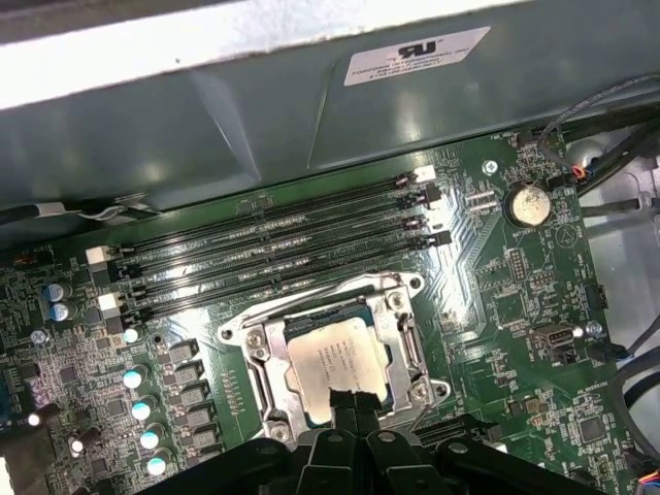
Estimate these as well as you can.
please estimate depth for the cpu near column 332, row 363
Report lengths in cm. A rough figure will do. 20
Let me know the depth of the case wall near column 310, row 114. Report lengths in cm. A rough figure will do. 11
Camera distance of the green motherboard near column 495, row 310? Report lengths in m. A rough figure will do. 0.21
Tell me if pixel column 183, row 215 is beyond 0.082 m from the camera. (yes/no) Yes
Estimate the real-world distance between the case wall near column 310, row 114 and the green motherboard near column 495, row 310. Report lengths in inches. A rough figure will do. 6
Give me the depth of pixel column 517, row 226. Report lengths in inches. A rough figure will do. 8
